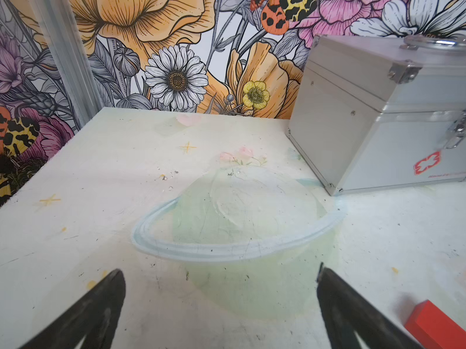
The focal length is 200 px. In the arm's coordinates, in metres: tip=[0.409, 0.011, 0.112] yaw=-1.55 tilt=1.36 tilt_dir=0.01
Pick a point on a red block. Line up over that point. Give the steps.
Red block: pixel (433, 328)
Going straight down, the gripper lands at: (213, 342)
Offset right in the image ≈ 0.178 m
Offset up in the image ≈ 0.006 m
Image right, in the arm's axes = (cos(yaw), sin(yaw)) = (cos(-1.55), sin(-1.55)) = (0.021, -1.000)
Image up, in the arm's axes = (-sin(yaw), cos(yaw)) = (1.000, 0.021)
Move = offset right · image right + offset up · image up = 0.178 · (0.021, -1.000) + 0.006 · (1.000, 0.021) = (0.010, -0.178) m
New position = tip + move = (0.409, 0.011) + (0.010, -0.178) = (0.419, -0.167) m
Distance to move = √(0.010² + (-0.178)²) = 0.178 m
Lined up already (within 0.02 m)? 0.178 ≥ 0.02, so no
